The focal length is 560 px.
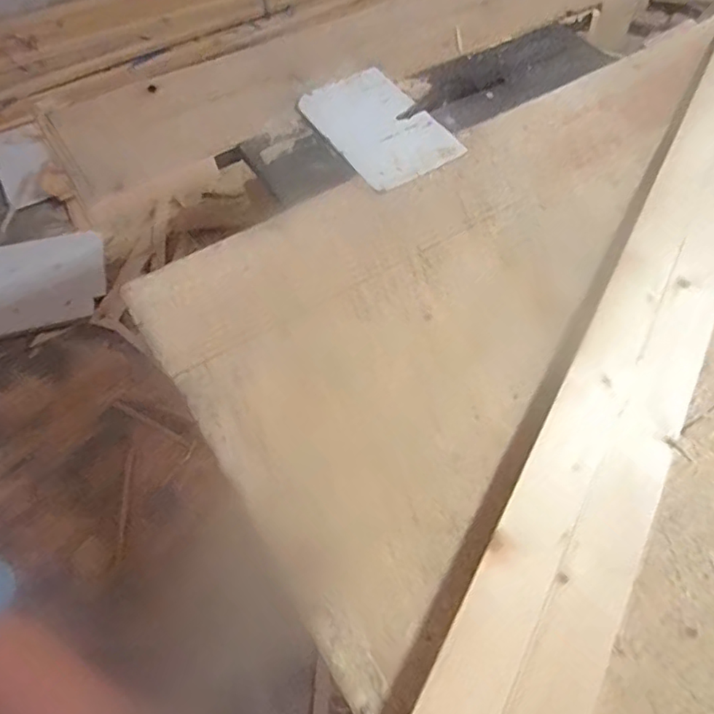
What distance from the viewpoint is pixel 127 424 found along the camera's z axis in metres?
1.506

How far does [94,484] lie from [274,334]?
101.6 cm

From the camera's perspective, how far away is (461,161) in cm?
83.3

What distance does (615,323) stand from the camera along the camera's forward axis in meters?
0.648

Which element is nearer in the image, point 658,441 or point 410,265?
point 658,441

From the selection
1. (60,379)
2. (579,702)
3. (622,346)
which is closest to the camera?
(579,702)

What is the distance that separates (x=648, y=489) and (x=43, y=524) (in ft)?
4.563

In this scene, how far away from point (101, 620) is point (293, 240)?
3.609 feet

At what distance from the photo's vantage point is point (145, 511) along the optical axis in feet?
4.667

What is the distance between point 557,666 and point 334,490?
25.9cm

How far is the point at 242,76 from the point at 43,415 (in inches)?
43.22

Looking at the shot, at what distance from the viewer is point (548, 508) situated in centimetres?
53.8

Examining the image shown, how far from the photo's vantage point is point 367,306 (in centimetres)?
70.2

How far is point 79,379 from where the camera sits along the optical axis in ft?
5.223

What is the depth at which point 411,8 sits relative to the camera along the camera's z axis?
1.017 m

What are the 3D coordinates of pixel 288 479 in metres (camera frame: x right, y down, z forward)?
(-0.074, 0.132, 0.601)

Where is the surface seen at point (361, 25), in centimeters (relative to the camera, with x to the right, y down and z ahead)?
(0.8, -59.5, 100.0)

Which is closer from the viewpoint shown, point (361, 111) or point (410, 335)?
point (410, 335)

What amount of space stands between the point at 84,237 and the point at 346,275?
138.6 centimetres

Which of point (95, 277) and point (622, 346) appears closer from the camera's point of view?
point (622, 346)

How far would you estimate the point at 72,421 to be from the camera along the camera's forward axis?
152.9cm

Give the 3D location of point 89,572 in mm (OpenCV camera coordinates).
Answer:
(-636, 513, 1329)

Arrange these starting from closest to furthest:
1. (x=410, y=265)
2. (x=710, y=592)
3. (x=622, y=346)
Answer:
(x=710, y=592)
(x=622, y=346)
(x=410, y=265)
